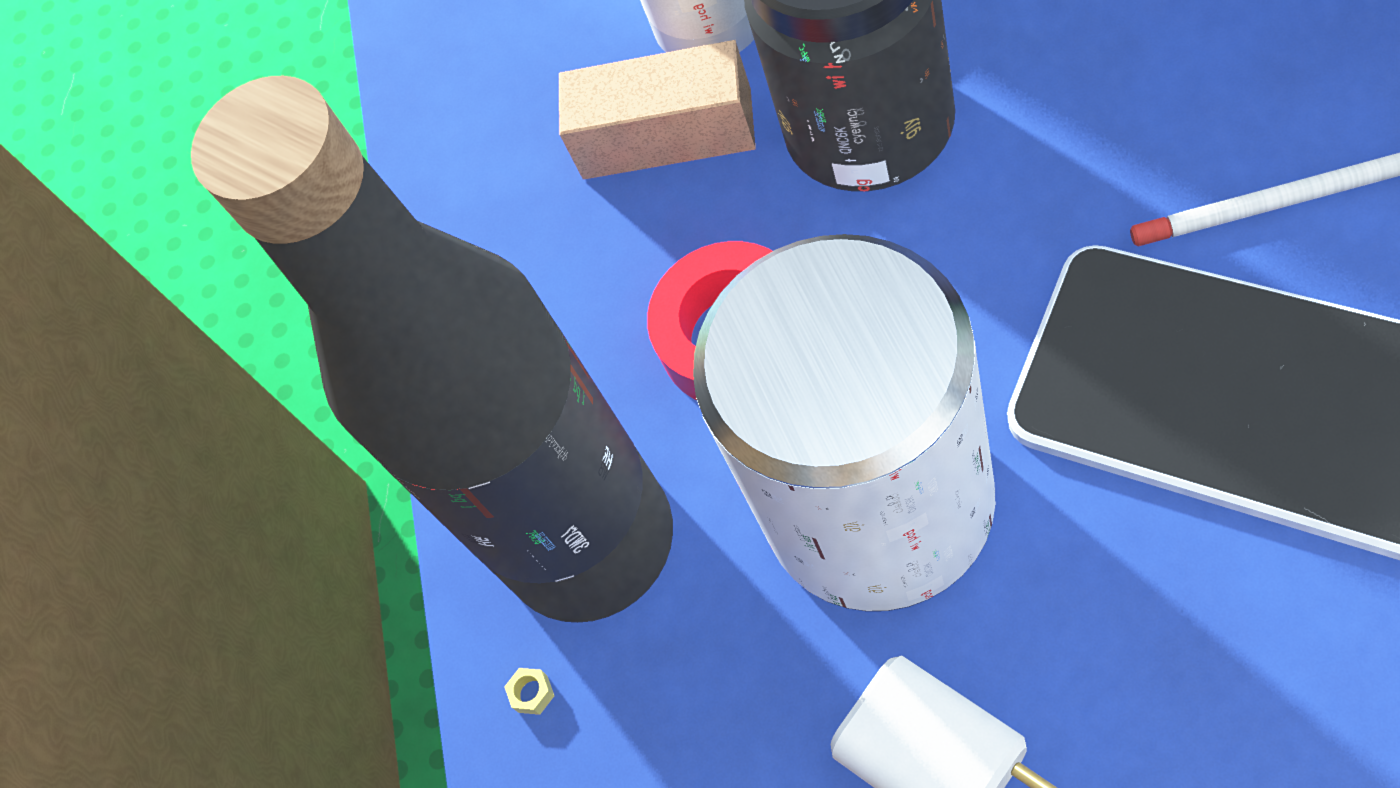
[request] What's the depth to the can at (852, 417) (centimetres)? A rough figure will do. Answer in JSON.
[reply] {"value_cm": 39}
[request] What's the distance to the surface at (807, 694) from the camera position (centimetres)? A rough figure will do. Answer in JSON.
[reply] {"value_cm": 47}
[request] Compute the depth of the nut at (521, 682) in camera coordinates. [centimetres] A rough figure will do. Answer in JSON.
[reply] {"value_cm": 49}
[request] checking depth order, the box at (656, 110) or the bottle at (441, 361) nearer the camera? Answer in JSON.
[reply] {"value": "bottle"}
